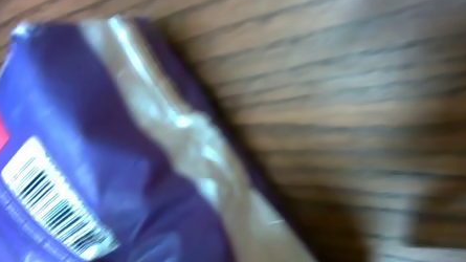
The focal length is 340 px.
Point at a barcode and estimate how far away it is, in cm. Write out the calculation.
Position in the image: (56, 209)
Opposite edges: (15, 153), (93, 256)
Apparent size = sqrt((93 - 15)**2 + (256 - 153)**2) = 129 px
Physical size ~ 3.4 cm
Distance = focal length * physical size / apparent size = 340 * 3.4 / 129 = 9.0 cm
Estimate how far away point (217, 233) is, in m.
0.093
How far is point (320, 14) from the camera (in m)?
0.095
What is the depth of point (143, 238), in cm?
8.7
